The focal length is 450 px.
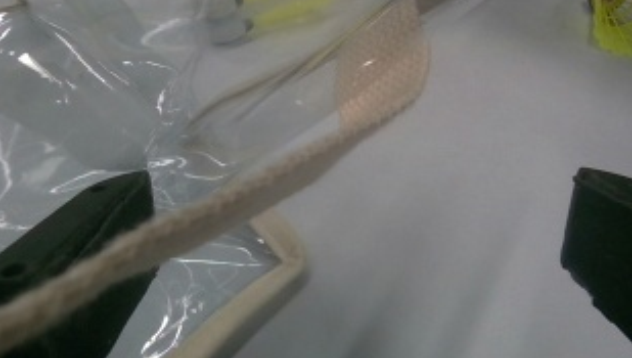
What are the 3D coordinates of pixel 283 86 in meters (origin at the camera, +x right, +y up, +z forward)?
(-0.018, 0.051, 0.244)

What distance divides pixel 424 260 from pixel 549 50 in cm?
21.3

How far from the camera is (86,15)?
0.856ft

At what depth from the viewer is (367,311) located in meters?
0.169

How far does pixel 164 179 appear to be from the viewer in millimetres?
185

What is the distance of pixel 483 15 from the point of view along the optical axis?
329 mm

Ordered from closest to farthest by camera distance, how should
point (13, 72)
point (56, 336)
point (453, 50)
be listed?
point (56, 336) < point (13, 72) < point (453, 50)

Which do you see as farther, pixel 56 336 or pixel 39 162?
pixel 39 162

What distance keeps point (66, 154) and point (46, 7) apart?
0.126 meters

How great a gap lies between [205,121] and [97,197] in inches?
5.79

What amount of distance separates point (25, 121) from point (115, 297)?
0.170 m

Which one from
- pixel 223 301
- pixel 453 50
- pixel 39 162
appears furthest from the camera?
pixel 453 50

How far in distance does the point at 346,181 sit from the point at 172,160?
80 millimetres

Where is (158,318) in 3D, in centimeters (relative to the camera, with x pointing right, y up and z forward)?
(-5.3, -4.7, 15.1)

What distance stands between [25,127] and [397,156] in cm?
17.5

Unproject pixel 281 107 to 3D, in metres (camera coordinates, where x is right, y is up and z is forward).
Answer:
(-0.018, 0.038, 0.233)

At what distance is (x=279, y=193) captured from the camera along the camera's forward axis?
0.191m

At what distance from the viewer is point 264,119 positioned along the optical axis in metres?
0.226

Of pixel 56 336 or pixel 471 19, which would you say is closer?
pixel 56 336

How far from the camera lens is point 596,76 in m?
0.297

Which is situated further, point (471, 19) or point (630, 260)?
point (471, 19)

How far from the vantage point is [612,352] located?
17.4 centimetres

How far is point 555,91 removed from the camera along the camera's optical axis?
10.96 inches
